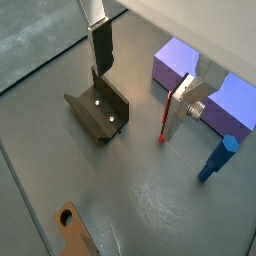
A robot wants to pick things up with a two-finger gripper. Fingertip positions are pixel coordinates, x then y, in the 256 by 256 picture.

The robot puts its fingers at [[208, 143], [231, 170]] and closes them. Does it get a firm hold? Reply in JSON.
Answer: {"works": true}

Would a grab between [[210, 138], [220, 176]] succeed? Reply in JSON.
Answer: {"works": true}

